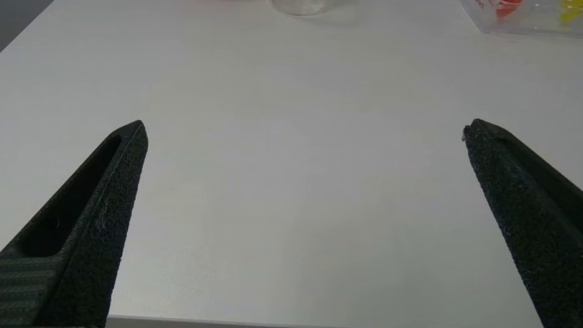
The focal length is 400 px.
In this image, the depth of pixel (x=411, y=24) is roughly 45.3 centimeters.
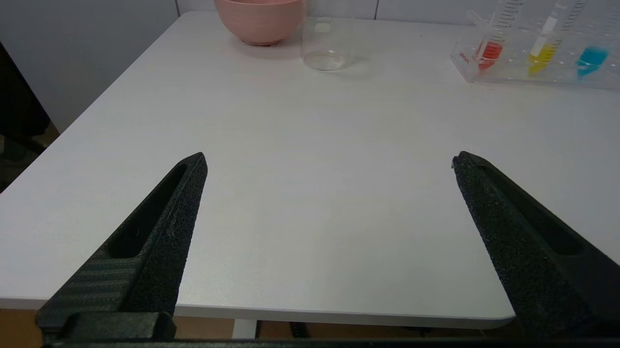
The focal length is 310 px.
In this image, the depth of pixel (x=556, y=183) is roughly 30.4 centimeters.
